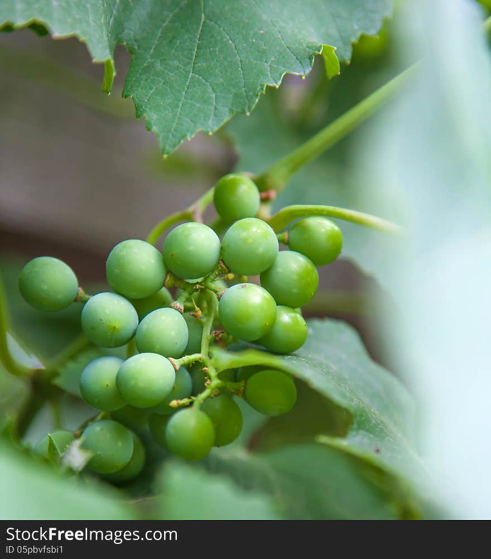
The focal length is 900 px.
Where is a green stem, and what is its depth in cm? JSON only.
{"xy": [328, 135], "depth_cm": 23.5}
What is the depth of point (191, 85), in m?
0.196
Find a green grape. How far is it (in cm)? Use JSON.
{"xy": [135, 269], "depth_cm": 17.8}
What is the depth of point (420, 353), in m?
0.171
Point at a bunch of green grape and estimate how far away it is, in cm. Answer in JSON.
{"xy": [178, 328], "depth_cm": 17.4}
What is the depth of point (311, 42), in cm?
20.3
